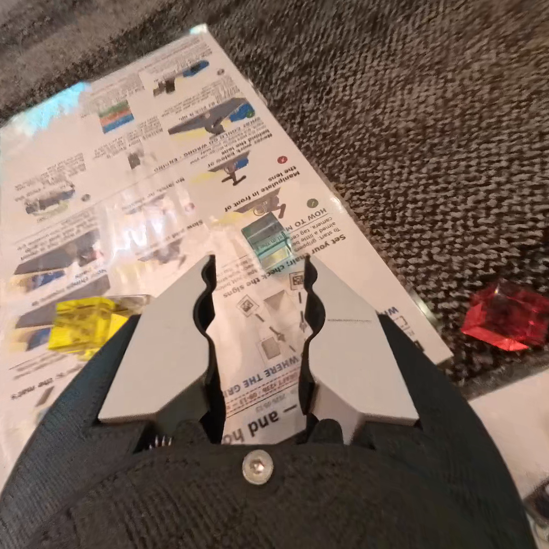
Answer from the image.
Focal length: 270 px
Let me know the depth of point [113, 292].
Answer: 7.9 in
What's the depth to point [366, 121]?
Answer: 9.2 in
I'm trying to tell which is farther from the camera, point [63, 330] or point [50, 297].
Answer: point [50, 297]
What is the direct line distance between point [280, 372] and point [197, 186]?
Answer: 6.7 in
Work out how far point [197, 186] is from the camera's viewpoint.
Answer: 9.2 in
